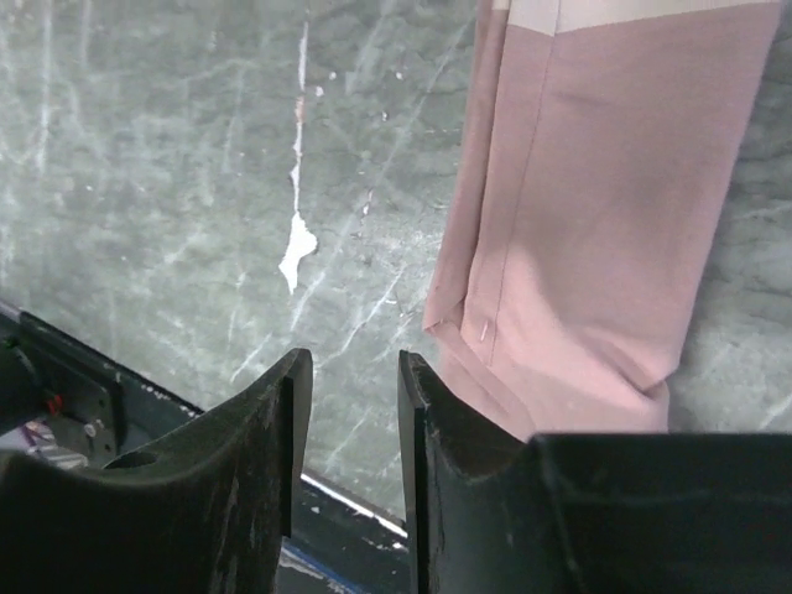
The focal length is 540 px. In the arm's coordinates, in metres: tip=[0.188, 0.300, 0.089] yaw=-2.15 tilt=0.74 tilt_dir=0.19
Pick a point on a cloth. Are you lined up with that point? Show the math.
Cloth: at (615, 81)
Spot straight below the gripper: (453, 292)
Offset right in the picture ≈ 0.044 m
Offset up in the picture ≈ 0.073 m
Picture right, in the arm's axes = (cos(yaw), sin(yaw)) = (cos(-2.15), sin(-2.15)) = (-0.547, -0.837)
Picture up, in the arm's axes = (-sin(yaw), cos(yaw)) = (0.837, -0.547)
Move = offset right × picture right + offset up × picture up = 0.044 × (-0.547, -0.837) + 0.073 × (0.837, -0.547) = (0.037, -0.077) m
Target = tip + move = (0.188, 0.300) + (0.037, -0.077) = (0.225, 0.223) m
Distance to move = √(0.037² + (-0.077)²) = 0.085 m
Lined up (within 0.02 m)? 0.085 ≥ 0.02, so no
